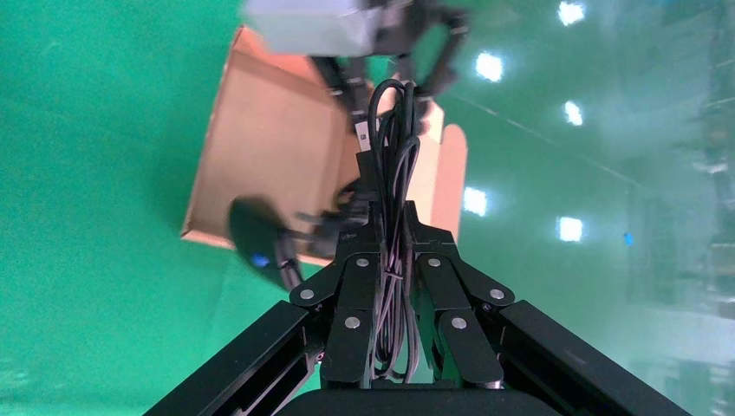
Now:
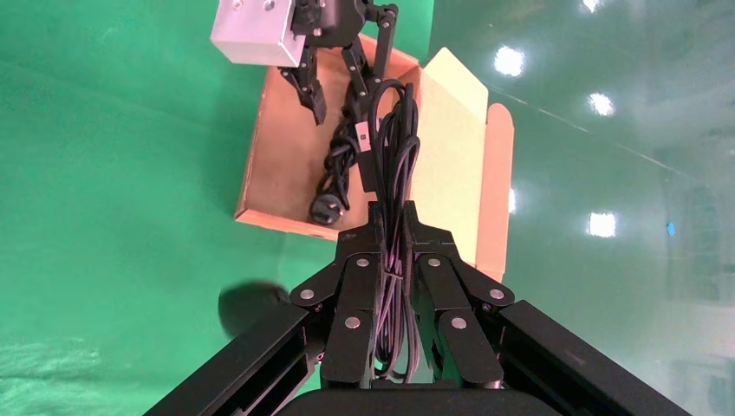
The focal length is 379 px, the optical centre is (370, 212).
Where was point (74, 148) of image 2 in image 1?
[7, 167]
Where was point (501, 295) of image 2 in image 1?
on the gripper
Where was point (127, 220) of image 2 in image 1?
[66, 240]
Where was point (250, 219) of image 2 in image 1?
[196, 237]
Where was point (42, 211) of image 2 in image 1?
out of view
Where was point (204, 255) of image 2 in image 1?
[148, 273]
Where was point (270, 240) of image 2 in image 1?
[217, 257]
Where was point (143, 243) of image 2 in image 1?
[82, 263]
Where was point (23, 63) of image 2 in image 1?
out of view
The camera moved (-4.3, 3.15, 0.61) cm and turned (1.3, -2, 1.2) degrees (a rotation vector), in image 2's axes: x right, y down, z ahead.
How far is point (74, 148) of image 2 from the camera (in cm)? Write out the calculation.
Same point in image 1: (7, 167)
Lens distortion: small
Without the rotation = (7, 167) rotated by (-1.3, 2, -1.2) degrees = (32, 184)
Parallax in x = 32 - 74 = -42 px
Pixels from centre = 32 - 370 = -338 px
Depth = (focal length * move right - pixels from centre * move ahead) / parallax = (379 * (-4.3) - (-338) * 0.61) / (-42) = (-1629.7 - (-206.18)) / (-42) = -1423.52 / (-42) = 33.9 cm
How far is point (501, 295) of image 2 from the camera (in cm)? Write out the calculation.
Same point in image 1: it moves with the camera, so can't triangulate
Estimated depth: about 10.1 cm
